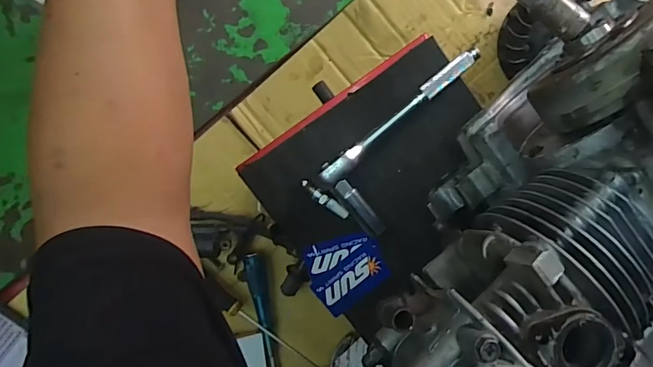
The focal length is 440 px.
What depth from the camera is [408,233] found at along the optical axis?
42.8 cm

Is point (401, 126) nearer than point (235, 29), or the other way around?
point (401, 126)

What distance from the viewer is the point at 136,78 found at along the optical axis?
278 millimetres

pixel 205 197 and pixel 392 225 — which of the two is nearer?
pixel 392 225

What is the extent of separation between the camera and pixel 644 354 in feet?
0.724

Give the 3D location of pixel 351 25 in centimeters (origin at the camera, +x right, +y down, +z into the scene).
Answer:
(3.4, -20.1, 56.1)

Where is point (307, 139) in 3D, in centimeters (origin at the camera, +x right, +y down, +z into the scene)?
(-1.6, -4.3, 42.9)

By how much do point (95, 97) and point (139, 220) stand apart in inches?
2.88

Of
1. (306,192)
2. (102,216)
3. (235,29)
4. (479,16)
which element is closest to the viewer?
(102,216)

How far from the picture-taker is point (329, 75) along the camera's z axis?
0.577 metres

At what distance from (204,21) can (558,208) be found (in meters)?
1.247

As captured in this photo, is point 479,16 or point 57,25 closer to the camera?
point 57,25

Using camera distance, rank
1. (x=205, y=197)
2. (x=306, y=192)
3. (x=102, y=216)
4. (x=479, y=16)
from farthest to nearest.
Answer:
1. (x=205, y=197)
2. (x=479, y=16)
3. (x=306, y=192)
4. (x=102, y=216)

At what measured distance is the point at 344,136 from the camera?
42.4cm

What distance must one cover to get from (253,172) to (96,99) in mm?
189

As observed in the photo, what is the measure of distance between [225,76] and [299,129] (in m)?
0.930

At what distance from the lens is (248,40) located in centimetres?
128.7

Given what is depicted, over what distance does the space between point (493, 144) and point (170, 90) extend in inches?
9.46

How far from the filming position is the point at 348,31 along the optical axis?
1.850 feet

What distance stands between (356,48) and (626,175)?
0.401m

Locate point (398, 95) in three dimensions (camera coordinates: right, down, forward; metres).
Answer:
(0.070, -0.084, 0.417)

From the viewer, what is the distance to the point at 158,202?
0.941ft

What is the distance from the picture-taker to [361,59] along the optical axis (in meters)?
0.570
